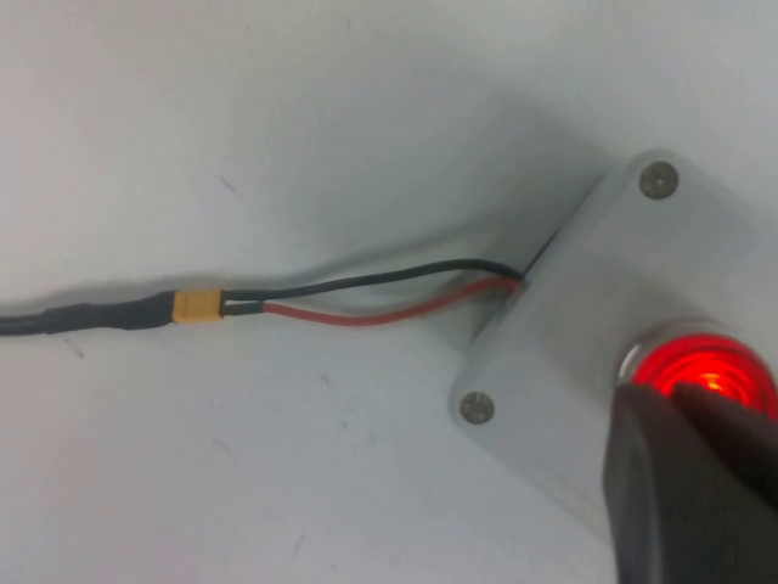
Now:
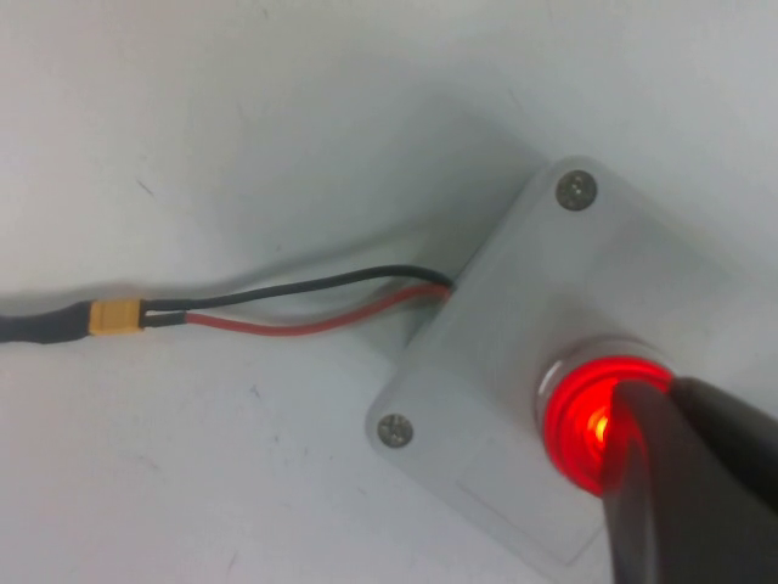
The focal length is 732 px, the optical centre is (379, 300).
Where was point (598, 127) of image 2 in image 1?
[666, 127]
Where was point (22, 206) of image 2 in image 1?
[112, 201]
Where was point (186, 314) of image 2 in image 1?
[264, 304]
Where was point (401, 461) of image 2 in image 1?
[482, 437]
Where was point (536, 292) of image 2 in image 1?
[618, 277]
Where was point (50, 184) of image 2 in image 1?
[139, 180]
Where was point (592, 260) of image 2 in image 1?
[673, 247]
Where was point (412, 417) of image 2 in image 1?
[494, 396]
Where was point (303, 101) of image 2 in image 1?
[379, 103]
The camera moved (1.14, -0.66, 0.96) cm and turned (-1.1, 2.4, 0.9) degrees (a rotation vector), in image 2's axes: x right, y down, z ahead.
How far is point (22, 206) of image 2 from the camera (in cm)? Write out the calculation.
In image 1: (112, 201)
Lens distortion: small
Without the rotation = (112, 201) rotated by (1.1, -2.4, -0.9) degrees = (74, 189)
Disparity in x = 74 − 22 = 52 px
Pixels from centre = 74 − 379 = -305 px
Depth = (focal length × move right − pixels from centre × move ahead) / disparity = (732 × 1.14 − (-305) × 0.96) / 52 = (834.48 − (-292.8)) / 52 = 1127.28 / 52 = 21.7 cm
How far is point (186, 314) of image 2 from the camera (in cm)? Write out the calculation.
In image 1: (264, 304)
Lens distortion: small
Without the rotation = (264, 304) rotated by (1.1, -2.4, -0.9) degrees = (232, 292)
Disparity in x = 232 − 186 = 46 px
Pixels from centre = 232 − 379 = -147 px
Depth = (focal length × move right − pixels from centre × move ahead) / disparity = (732 × 1.14 − (-147) × 0.96) / 46 = (834.48 − (-141.12)) / 46 = 975.6 / 46 = 21.2 cm
